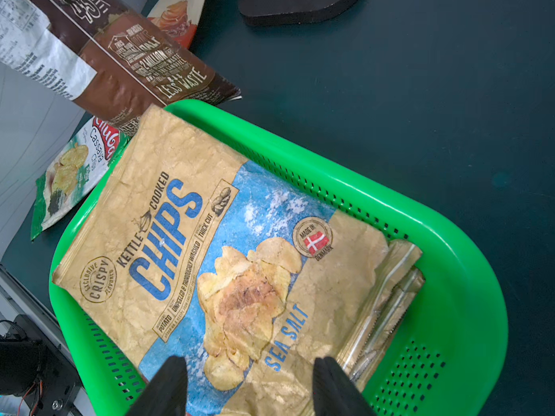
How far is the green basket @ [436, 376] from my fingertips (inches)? I estimate 5.5 inches.
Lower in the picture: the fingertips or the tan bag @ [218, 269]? In the picture, the fingertips appear lower than the tan bag @ [218, 269].
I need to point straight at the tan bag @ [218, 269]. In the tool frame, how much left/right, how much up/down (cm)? Move 2.5 centimetres to the left and 5.8 centimetres down.
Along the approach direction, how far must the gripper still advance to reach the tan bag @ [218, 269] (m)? Something like 0.135 metres.
